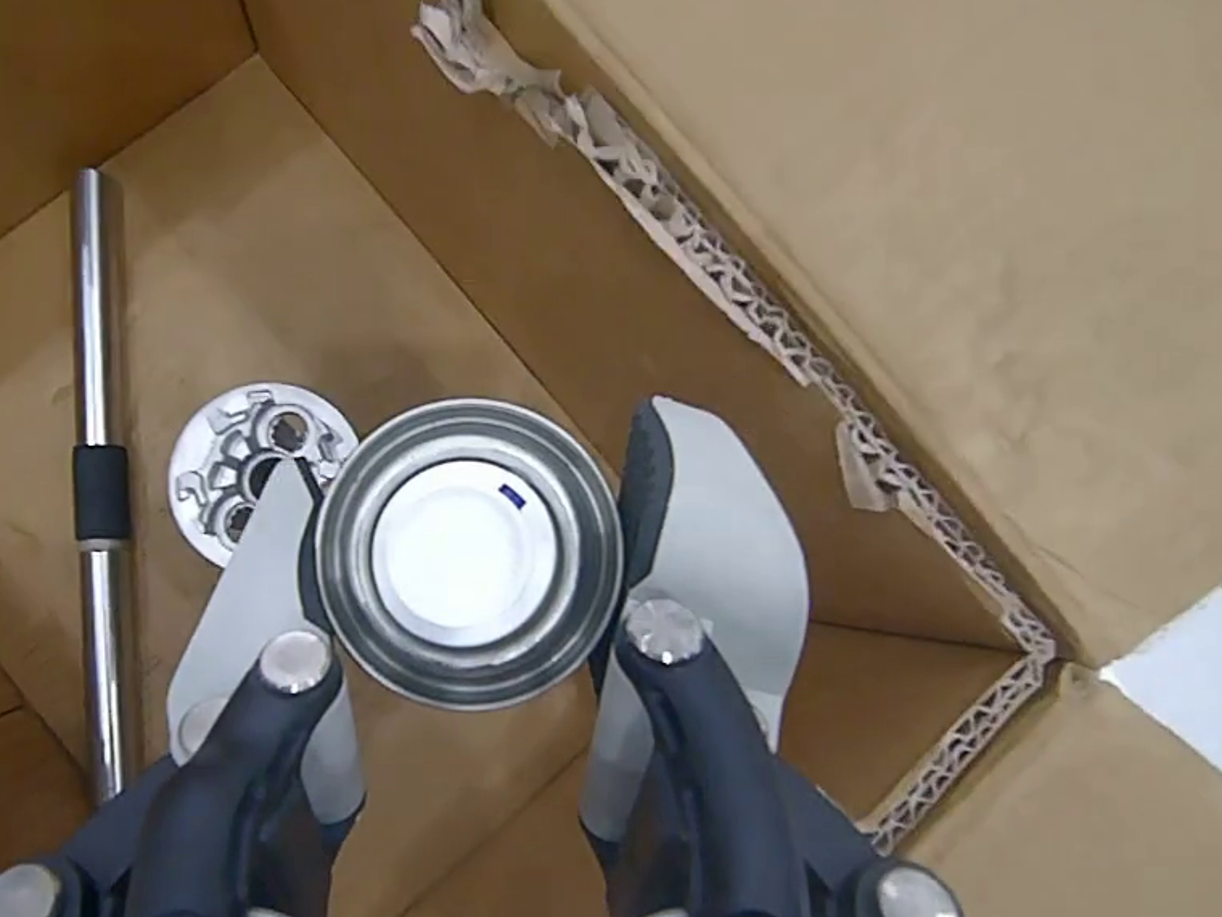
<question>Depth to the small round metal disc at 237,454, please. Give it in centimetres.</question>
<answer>about 23.4 cm</answer>
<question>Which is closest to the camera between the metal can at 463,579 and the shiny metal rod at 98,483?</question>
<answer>the metal can</answer>
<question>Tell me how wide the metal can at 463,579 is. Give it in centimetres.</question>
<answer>about 4.2 cm</answer>
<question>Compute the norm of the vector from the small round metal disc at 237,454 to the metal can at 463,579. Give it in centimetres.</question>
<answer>about 14.8 cm</answer>
